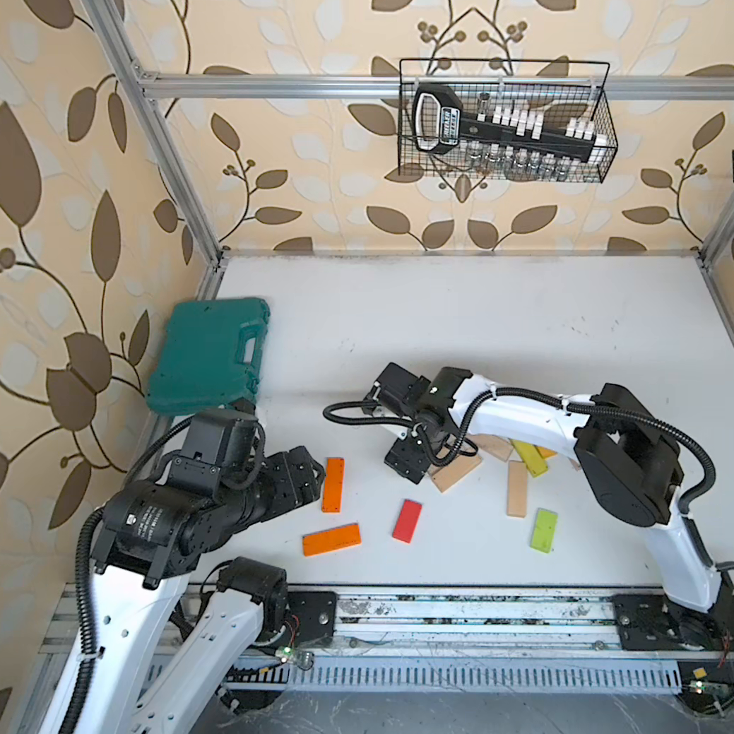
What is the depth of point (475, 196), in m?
1.141
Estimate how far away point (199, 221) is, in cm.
117.5
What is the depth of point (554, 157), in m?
0.873
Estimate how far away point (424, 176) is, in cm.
111.4
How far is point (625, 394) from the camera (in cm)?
54.9
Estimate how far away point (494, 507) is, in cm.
86.0
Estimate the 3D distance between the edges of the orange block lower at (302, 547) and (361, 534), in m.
0.092
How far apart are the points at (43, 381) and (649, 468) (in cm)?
80.5
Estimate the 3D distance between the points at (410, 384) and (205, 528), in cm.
33.6
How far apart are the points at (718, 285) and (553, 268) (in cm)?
39.4
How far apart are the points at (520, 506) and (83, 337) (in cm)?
75.2
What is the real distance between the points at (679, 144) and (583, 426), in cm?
75.2
